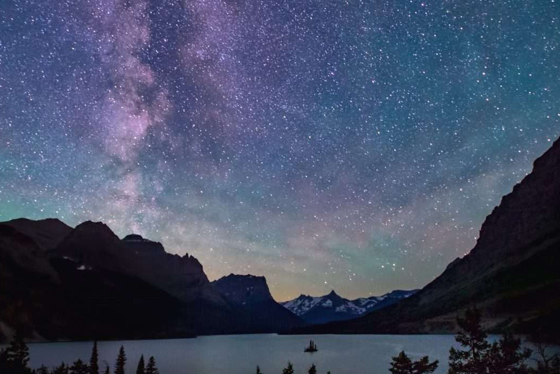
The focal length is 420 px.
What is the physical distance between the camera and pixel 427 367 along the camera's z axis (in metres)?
49.4

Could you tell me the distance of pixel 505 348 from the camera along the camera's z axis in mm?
47111

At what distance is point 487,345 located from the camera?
4779cm

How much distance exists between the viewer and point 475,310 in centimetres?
4889

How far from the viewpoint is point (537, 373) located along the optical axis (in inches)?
1976

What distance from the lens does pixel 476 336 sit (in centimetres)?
4659
